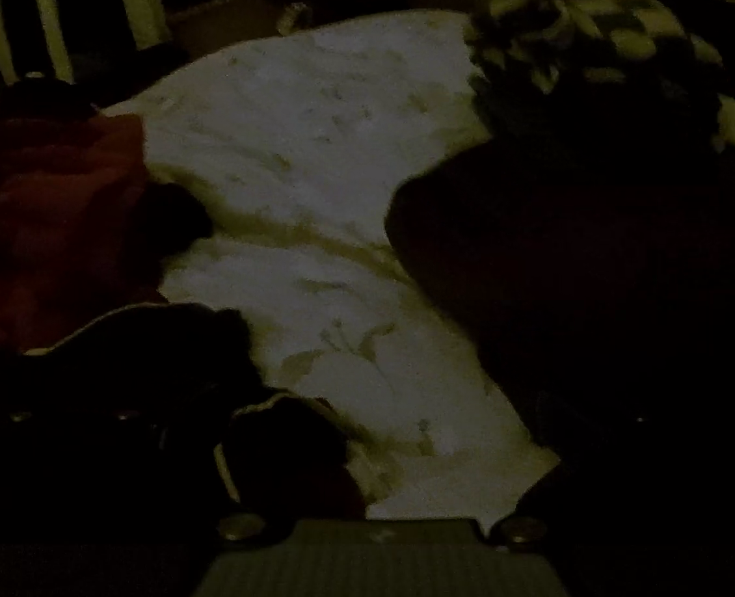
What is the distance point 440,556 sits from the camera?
6.2 cm

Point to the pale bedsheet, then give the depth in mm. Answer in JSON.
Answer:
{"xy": [311, 165], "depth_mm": 507}

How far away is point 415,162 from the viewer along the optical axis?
0.468 m

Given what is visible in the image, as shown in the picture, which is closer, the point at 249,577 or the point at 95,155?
the point at 249,577

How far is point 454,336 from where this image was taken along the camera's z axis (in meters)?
0.334

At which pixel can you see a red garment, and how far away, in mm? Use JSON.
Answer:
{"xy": [58, 204], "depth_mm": 347}

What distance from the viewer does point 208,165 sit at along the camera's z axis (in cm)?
55.4

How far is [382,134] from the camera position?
53.8 cm

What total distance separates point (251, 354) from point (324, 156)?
269 mm

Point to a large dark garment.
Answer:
[604,269]

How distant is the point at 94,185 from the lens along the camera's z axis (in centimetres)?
37.4

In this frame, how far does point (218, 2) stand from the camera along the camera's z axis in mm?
1409

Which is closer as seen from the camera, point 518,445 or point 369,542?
point 369,542

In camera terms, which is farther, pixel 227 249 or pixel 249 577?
pixel 227 249

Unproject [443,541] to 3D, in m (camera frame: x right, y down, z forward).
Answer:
(0.011, 0.037, 0.066)

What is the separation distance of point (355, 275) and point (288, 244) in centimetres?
9.2

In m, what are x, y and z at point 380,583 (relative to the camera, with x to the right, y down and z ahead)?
(0.002, 0.038, 0.057)

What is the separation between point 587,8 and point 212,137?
0.498 metres

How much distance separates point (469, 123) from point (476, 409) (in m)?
0.357

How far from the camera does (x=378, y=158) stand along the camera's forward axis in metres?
0.493
